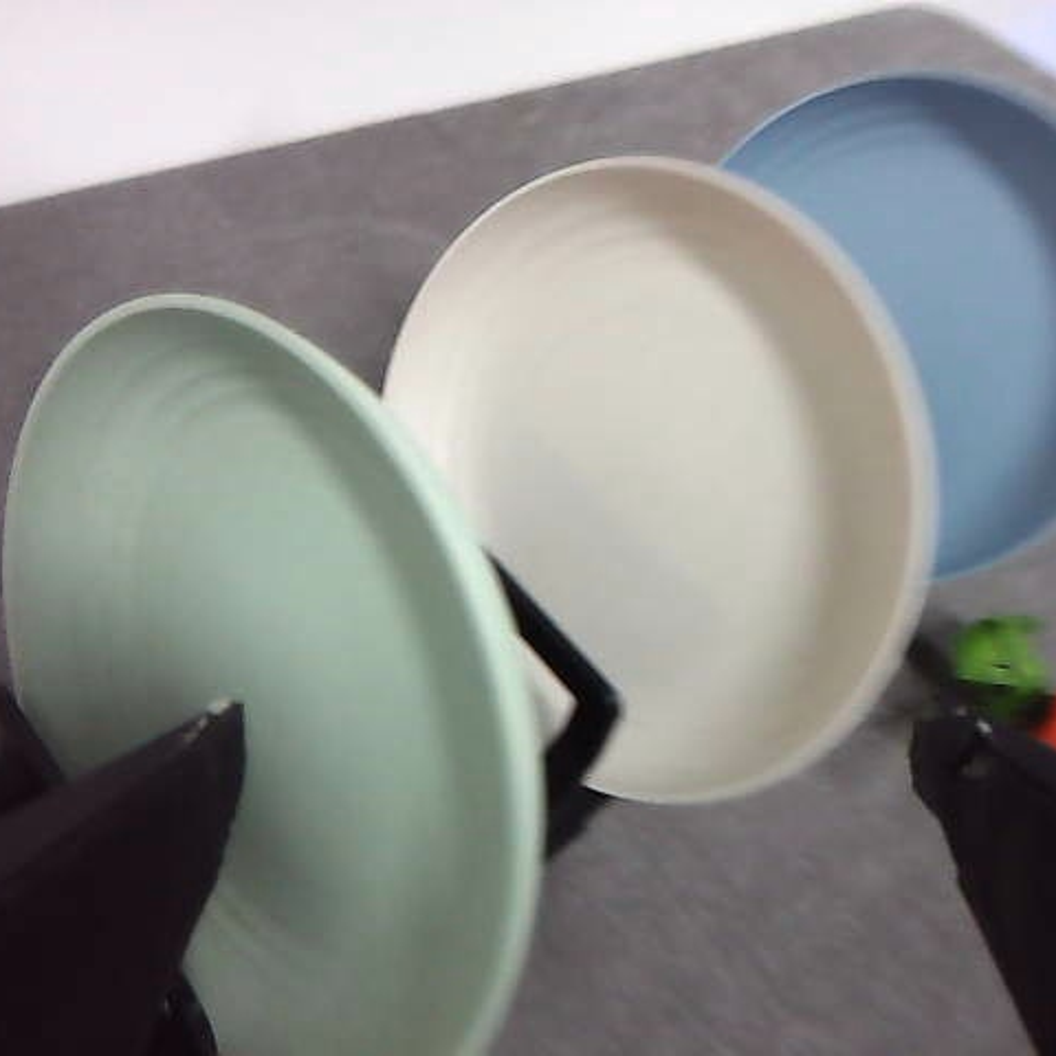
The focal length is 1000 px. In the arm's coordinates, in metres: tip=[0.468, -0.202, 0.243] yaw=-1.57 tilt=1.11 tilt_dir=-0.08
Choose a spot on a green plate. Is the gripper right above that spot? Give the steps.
Green plate: pixel (229, 529)
Where the gripper would land: (519, 958)
Error right in the picture ≈ -0.081 m
Error up in the picture ≈ 0.111 m
Picture right, in the arm's axes = (cos(yaw), sin(yaw)) = (cos(-1.57), sin(-1.57)) = (0.001, -1.000)
Picture up, in the arm's axes = (-sin(yaw), cos(yaw)) = (1.000, 0.001)
Move = error right · picture right + error up · picture up = -0.081 · (0.001, -1.000) + 0.111 · (1.000, 0.001) = (0.111, 0.081) m
Target = tip + move = (0.468, -0.202) + (0.111, 0.081) = (0.579, -0.121) m
Length of the move = √(0.111² + 0.081²) = 0.137 m
Lined up (within 0.02 m)? 0.137 ≥ 0.02, so no
